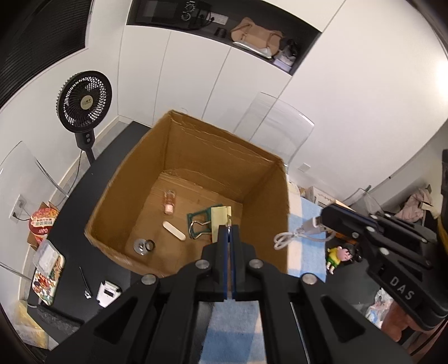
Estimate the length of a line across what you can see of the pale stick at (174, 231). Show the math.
True size ≈ 6.6 cm
Endpoints: (163, 222), (185, 239)
Size in the image = √((185 - 163)² + (239 - 222)²) = 28 px
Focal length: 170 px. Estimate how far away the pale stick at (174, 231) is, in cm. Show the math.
Distance = focal length · true size / size in the image = 170 · 6.6 / 28 = 40.1 cm
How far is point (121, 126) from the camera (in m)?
1.420
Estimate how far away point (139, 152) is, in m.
0.264
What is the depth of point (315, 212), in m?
0.647
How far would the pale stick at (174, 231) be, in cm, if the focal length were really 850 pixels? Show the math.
Distance = focal length · true size / size in the image = 850 · 6.6 / 28 = 200.4 cm
